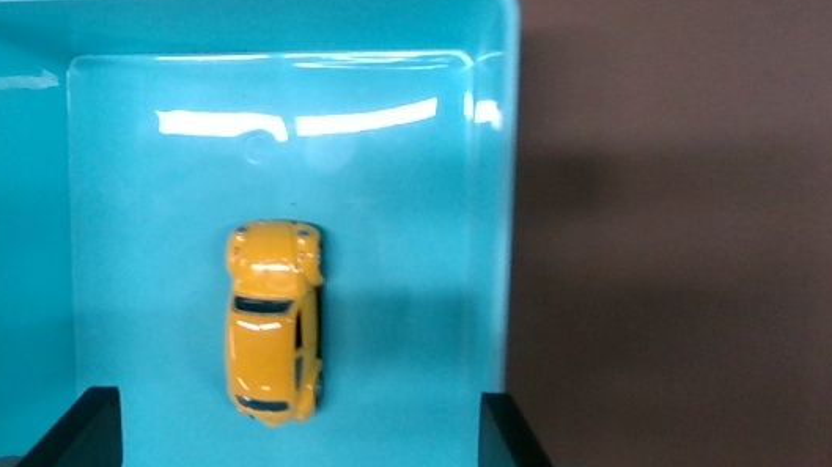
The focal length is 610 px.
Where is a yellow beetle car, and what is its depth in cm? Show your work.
Position in the image: (274, 257)
Endpoints: (272, 425), (275, 220)
Span in the image = sqrt((275 - 272)^2 + (425 - 220)^2) = 205 px
Physical span ≈ 10.1 cm
Depth = focal length * physical span / span in the image = 610 * 10.1 / 205 = 30.1 cm
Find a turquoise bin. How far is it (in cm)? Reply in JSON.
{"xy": [88, 134], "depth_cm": 33.6}
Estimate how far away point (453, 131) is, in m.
0.300
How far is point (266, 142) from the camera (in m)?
0.319
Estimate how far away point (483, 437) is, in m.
0.147
